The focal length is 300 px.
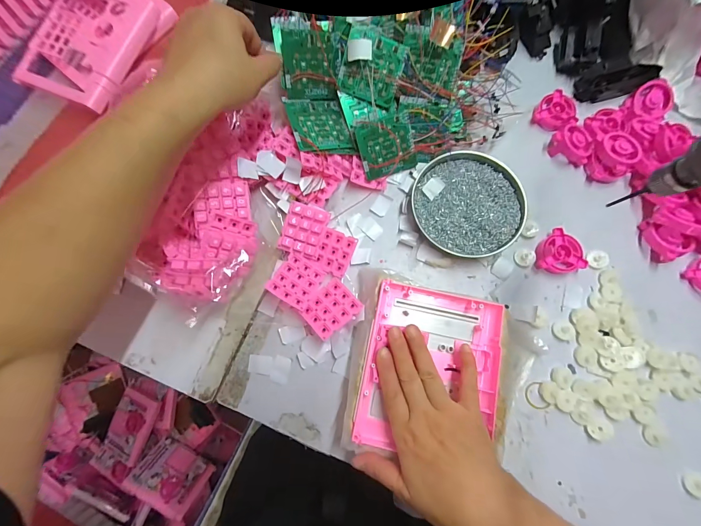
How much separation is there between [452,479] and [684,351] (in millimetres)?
326

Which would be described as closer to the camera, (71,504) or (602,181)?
(602,181)

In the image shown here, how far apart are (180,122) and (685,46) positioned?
23.81 inches

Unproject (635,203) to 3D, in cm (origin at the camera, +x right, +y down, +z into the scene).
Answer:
(37.0, -7.7, 39.2)

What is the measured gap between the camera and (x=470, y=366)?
296mm

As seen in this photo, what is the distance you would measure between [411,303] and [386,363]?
0.07 m

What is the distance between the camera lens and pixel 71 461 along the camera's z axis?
84.7 cm

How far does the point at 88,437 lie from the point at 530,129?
1.24 metres

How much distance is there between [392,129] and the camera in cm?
37.8

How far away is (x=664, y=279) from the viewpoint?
37.0cm

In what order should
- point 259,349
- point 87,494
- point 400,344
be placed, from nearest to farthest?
point 400,344
point 259,349
point 87,494

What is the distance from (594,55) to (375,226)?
1.219 ft

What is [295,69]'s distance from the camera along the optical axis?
34.9 centimetres

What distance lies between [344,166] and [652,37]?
0.44 metres

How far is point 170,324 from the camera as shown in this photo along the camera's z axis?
0.35 m

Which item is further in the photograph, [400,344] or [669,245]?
[669,245]

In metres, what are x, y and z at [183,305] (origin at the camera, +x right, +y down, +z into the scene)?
(-0.171, 0.043, 0.310)

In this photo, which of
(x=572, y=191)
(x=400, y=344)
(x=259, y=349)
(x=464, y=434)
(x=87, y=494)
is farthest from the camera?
(x=87, y=494)

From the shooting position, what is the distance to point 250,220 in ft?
1.12

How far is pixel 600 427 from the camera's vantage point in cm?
32.7

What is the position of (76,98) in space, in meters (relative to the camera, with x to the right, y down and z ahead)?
(-0.339, -0.203, 0.373)

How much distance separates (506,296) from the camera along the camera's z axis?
0.37m
